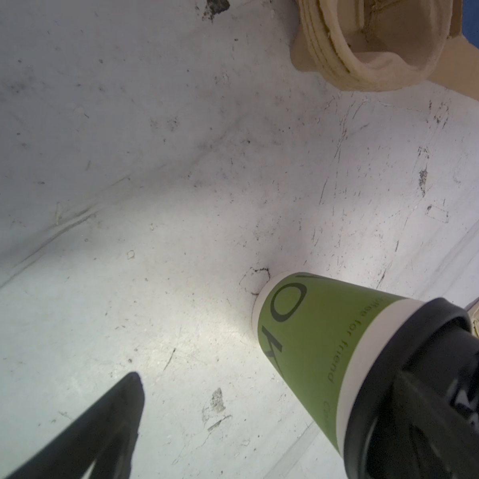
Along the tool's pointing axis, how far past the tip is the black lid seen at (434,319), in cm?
around 2.3 cm

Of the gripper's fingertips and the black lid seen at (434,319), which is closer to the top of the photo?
the black lid seen at (434,319)

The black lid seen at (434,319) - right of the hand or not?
yep

